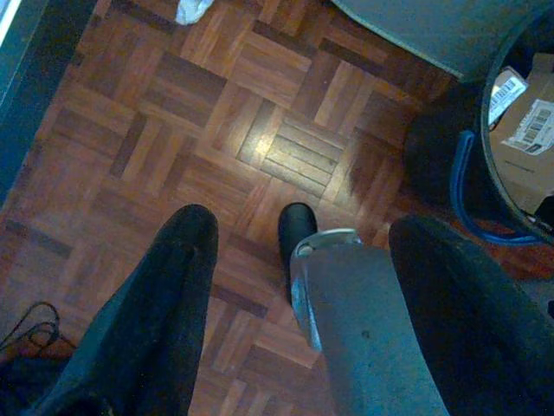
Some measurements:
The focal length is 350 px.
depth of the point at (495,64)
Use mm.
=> around 358 mm
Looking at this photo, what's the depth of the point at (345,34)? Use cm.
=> around 62 cm
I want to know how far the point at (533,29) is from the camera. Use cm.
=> around 41 cm
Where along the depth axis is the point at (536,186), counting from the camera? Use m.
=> around 0.43 m
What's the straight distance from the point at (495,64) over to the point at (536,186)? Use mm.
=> around 172 mm
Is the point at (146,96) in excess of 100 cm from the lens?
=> nope
